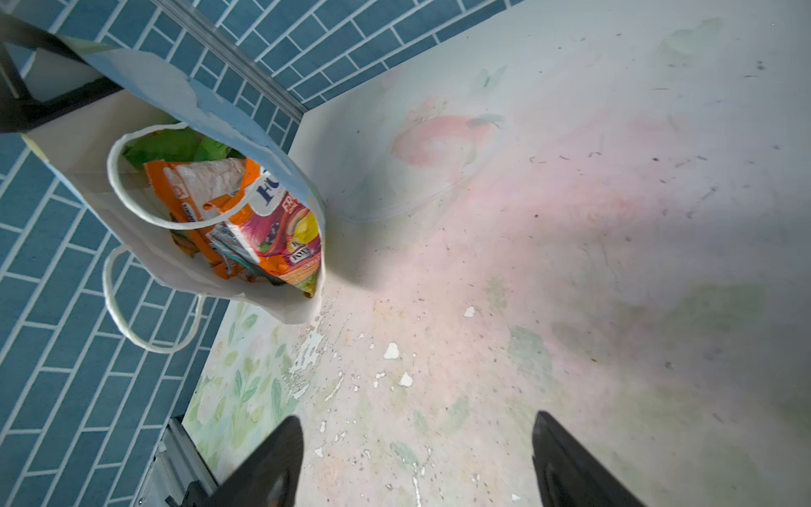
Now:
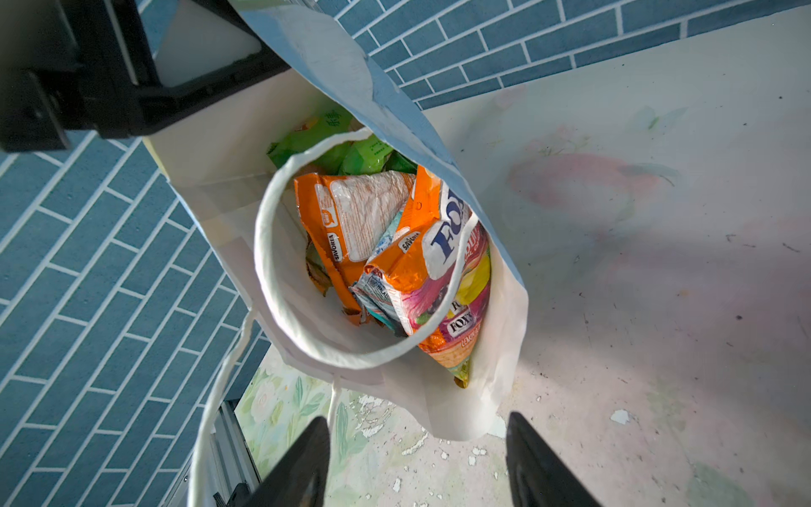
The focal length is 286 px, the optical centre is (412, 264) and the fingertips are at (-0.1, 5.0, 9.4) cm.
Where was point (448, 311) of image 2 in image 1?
[288, 246]
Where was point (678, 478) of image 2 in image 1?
[503, 341]
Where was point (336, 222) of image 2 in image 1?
[186, 194]
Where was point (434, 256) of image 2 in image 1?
[255, 199]
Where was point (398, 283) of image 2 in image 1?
[234, 219]
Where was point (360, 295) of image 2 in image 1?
[215, 240]
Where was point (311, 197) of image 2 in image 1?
[162, 177]
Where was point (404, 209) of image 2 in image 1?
[242, 181]
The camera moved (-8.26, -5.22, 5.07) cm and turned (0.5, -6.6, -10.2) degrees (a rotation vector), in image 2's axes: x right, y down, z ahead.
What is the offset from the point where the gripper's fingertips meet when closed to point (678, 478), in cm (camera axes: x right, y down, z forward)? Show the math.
Match in image 1: (503, 341)
Lens distortion: small
With the camera's turn undone = (503, 341) rotated by (-0.5, 6.6, 10.2) degrees = (525, 366)
Parallax in x = 525 - 678 = -153 px
Pixels from centre = 525 - 412 = 113 px
Depth = (focal length * move right - pixels from centre * move ahead) / parallax = (286 * (-8.26) - 113 * 5.07) / (-153) = (-2362.36 - 572.91) / (-153) = -2935.27 / (-153) = 19.2 cm
Right of the camera ~ 18.0 cm
Down from the camera ~ 13.4 cm
Offset = (right, down, depth) - fingertips = (18.0, 13.4, 19.2) - (-0.1, 5.0, 9.4) = (18.1, 8.4, 9.8) cm
Would the fingertips close on that exact spot? no
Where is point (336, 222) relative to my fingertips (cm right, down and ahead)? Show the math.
Match in image 1: (186, 194)
Lens distortion: small
With the camera's turn undone = (186, 194) rotated by (-0.5, 6.6, 10.2) degrees = (250, 169)
Parallax in x = 250 - 336 = -86 px
Pixels from centre = 250 - 412 = -162 px
Depth = (focal length * move right - pixels from centre * move ahead) / parallax = (286 * (-8.26) - (-162) * 5.07) / (-86) = (-2362.36 - (-821.34)) / (-86) = -1541.02 / (-86) = 17.9 cm
Right of the camera = (x - centre x) * depth / focal length = (336 - 412) * 17.9 / 286 = -4.8 cm
Down from the camera = (y - centre y) * depth / focal length = (222 - 264) * 17.9 / 286 = -2.6 cm
Offset = (right, down, depth) - fingertips = (-4.8, -2.6, 17.9) - (-0.1, 5.0, 9.4) = (-4.7, -7.6, 8.5) cm
Would the fingertips close on that exact spot? no
